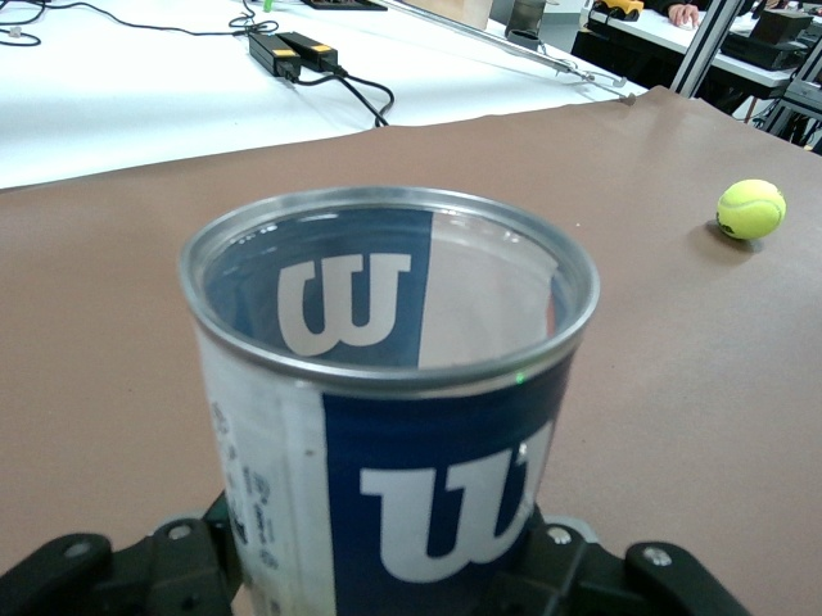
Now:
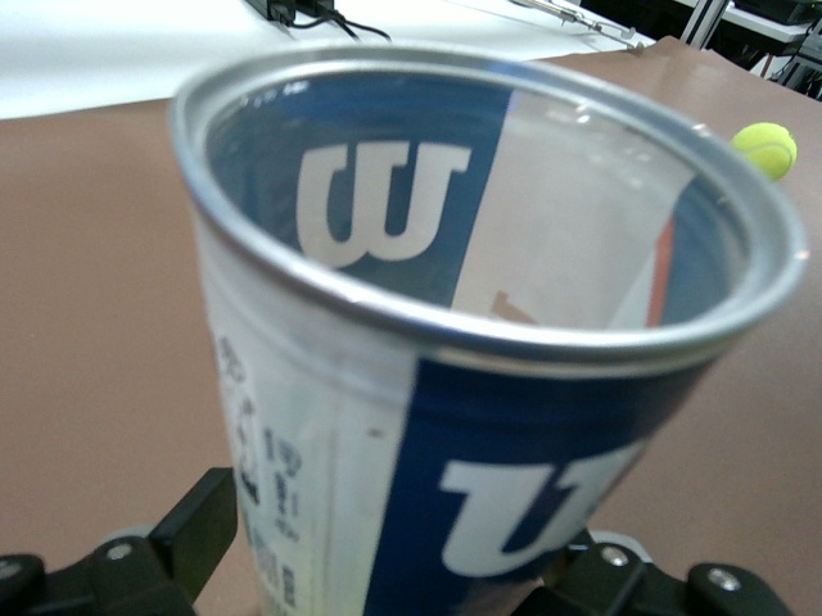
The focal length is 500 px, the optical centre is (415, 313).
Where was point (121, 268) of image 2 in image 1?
[136, 339]
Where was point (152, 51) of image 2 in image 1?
[164, 111]
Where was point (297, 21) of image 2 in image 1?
[302, 77]
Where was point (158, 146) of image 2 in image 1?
[171, 211]
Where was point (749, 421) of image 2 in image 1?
[749, 487]
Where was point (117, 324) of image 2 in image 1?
[133, 398]
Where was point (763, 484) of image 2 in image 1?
[765, 554]
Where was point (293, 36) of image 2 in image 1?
[298, 92]
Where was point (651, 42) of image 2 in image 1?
[643, 91]
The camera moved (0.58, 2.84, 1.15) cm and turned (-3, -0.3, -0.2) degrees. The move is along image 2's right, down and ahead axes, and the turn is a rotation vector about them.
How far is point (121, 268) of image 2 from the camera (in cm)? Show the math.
Match in image 1: (136, 339)
Lens distortion: small
Without the rotation = (136, 339) rotated by (3, 0.3, 0.2) degrees = (140, 312)
Shift in y = 312 - 268 = 44 px
Pixels from centre = 312 - 313 = -1 px
Depth = (focal length * move down - pixels from centre * move ahead) / shift = (500 * 2.84 - (-1) * 1.15) / 44 = (1420 - (-1.15)) / 44 = 1421.15 / 44 = 32.3 cm
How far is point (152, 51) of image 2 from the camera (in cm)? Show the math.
Match in image 1: (164, 111)
Lens distortion: small
Without the rotation = (164, 111) rotated by (3, 0.3, 0.2) degrees = (162, 80)
Shift in y = 80 - 51 = 29 px
Pixels from centre = 80 - 313 = -233 px
Depth = (focal length * move down - pixels from centre * move ahead) / shift = (500 * 2.84 - (-233) * 1.15) / 29 = (1420 - (-267.95)) / 29 = 1687.95 / 29 = 58.2 cm
